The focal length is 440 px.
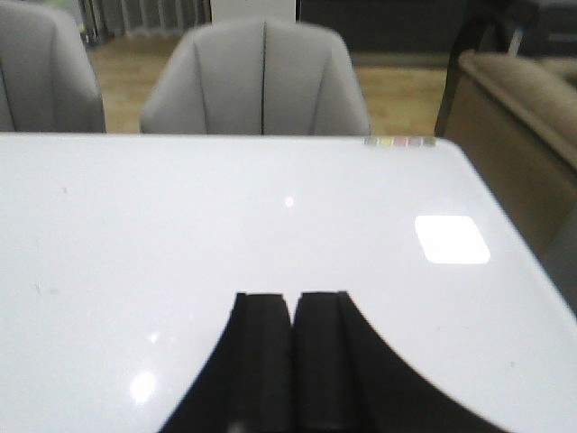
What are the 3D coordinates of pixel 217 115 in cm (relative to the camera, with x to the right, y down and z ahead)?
(-14.9, -20.0, 97.7)

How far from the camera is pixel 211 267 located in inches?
22.51

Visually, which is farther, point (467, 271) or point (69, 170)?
point (69, 170)

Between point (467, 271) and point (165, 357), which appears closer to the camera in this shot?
point (165, 357)

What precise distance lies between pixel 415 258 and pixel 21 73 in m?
0.98

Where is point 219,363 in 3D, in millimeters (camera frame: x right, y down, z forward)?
(-13, 32, 91)

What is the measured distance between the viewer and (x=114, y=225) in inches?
24.74

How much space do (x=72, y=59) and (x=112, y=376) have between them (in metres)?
0.79

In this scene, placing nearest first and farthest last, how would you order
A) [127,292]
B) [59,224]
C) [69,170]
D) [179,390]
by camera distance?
1. [179,390]
2. [127,292]
3. [59,224]
4. [69,170]

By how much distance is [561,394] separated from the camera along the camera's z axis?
45.4 cm

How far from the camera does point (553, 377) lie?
468 mm

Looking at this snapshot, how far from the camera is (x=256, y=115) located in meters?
1.00

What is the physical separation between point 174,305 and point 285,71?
0.60 m

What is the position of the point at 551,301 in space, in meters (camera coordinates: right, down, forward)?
(0.328, 0.118, 0.553)

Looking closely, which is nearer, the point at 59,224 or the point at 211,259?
the point at 211,259

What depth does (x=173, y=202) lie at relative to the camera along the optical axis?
2.222ft

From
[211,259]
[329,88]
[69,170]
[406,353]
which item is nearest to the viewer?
[406,353]

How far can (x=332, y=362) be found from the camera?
0.305 ft

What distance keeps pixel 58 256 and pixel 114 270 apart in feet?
0.27

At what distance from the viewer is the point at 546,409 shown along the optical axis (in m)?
0.44

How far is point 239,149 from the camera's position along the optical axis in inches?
32.20

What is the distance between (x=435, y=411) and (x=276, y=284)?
1.587 ft

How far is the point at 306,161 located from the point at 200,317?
375 mm
